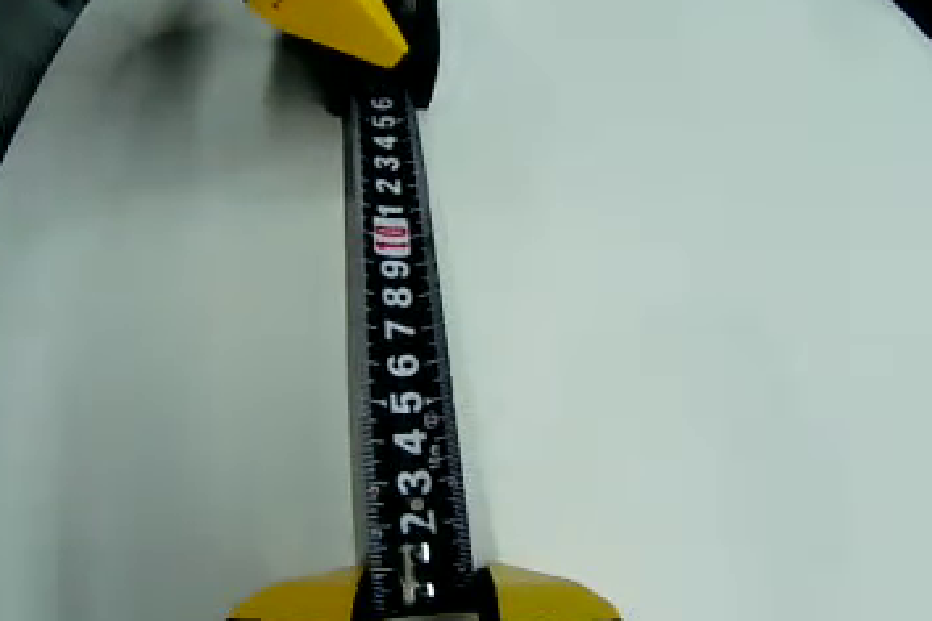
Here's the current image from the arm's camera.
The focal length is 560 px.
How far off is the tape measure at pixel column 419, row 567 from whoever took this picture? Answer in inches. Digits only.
4.5
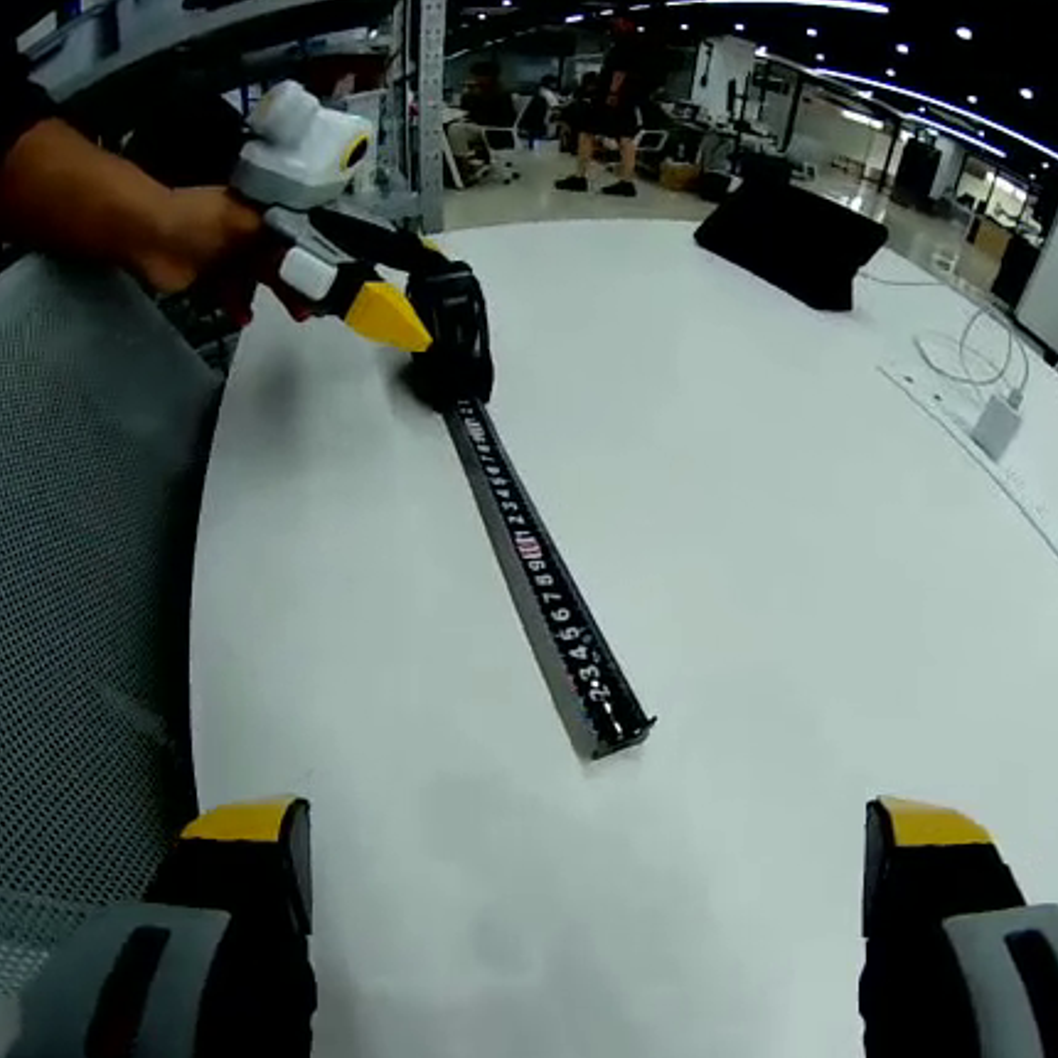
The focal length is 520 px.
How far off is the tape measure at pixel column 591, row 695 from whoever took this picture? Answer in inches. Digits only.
7.7
